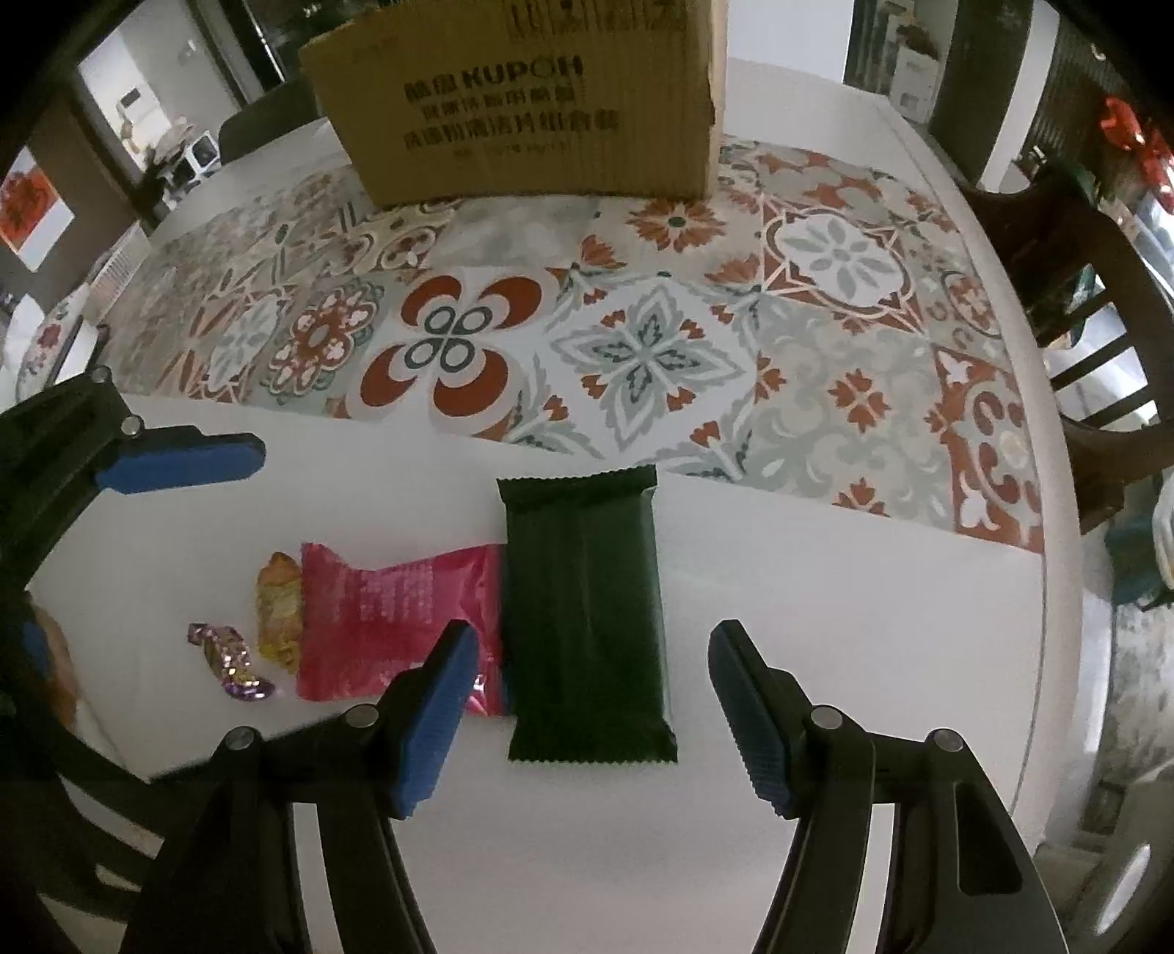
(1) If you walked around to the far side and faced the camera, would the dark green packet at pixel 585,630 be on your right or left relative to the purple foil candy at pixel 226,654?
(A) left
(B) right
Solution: A
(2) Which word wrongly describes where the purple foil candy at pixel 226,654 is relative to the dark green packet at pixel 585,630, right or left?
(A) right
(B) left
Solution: A
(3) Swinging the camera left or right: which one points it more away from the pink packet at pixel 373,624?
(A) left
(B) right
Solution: B
